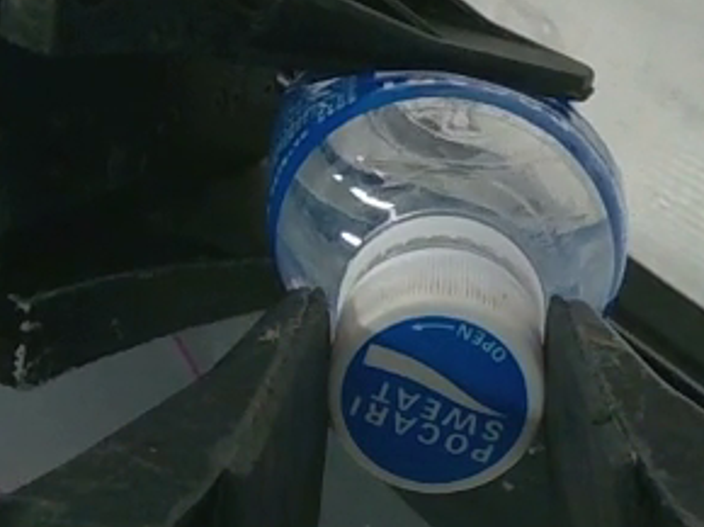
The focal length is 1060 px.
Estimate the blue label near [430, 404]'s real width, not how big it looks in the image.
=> 2.3cm.
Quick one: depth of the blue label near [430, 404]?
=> 12.9cm.
